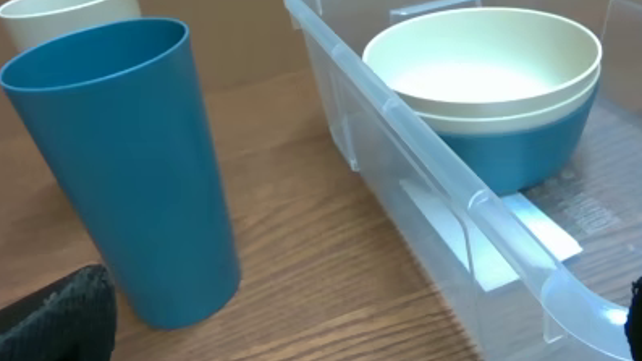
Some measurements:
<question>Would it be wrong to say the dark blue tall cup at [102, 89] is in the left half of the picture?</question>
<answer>No.</answer>
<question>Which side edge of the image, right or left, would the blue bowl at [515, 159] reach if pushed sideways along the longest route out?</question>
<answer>Left.</answer>
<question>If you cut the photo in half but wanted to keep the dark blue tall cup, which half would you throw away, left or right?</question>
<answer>Right.</answer>
